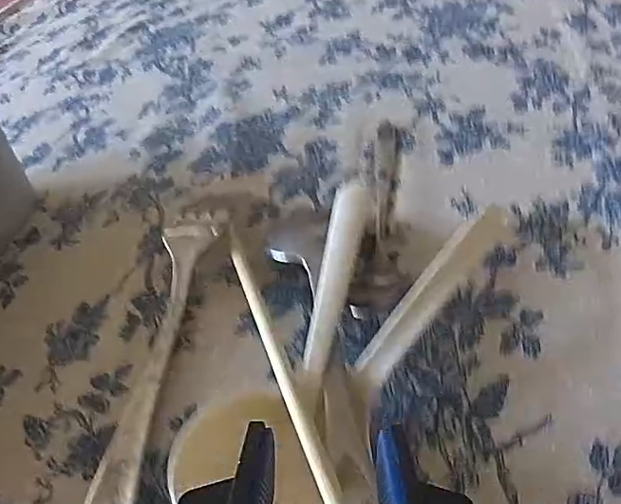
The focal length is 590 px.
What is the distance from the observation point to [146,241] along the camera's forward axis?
0.266m

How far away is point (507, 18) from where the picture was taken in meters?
0.392

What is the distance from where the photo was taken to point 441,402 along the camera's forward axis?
0.590 ft

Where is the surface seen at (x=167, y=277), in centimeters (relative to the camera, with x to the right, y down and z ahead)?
(-6.1, 1.0, 24.5)

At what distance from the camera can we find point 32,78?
0.470m

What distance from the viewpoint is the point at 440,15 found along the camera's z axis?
1.335 feet

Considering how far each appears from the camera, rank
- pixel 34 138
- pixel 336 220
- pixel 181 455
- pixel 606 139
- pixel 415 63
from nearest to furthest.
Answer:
pixel 181 455, pixel 336 220, pixel 606 139, pixel 415 63, pixel 34 138

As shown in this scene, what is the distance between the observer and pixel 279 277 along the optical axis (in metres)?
0.234

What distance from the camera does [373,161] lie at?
28.0cm

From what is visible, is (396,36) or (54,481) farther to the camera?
(396,36)

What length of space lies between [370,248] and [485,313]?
0.054m

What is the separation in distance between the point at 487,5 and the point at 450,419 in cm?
35.6

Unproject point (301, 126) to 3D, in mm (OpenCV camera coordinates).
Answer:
(-5, -68, 315)

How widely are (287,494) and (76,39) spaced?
52.9 centimetres

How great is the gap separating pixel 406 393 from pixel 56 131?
313mm

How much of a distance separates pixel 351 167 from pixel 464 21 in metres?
0.195

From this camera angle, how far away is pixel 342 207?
0.221m

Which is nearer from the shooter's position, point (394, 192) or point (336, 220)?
point (336, 220)

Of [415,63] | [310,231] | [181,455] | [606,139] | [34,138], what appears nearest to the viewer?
[181,455]

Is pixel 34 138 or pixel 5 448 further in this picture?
pixel 34 138

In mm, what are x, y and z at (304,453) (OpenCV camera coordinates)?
(-2, 55, 154)

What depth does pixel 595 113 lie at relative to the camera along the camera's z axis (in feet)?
0.937

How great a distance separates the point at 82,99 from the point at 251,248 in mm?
243
